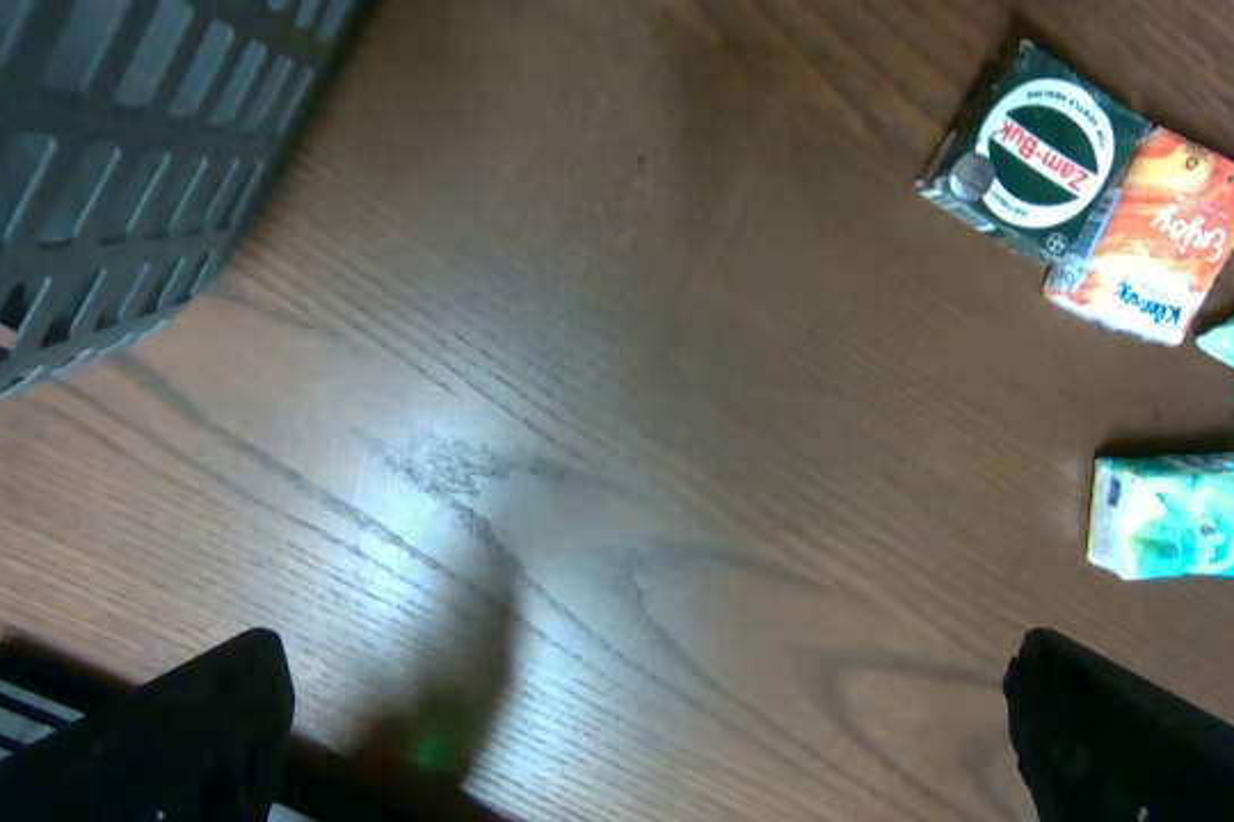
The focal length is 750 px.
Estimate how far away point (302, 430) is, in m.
0.326
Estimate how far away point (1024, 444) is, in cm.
33.9
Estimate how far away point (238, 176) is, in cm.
26.4
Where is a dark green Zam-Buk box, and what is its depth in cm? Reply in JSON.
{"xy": [1036, 149], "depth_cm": 28.7}
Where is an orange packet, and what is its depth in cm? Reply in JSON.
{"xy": [1132, 277], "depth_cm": 29.4}
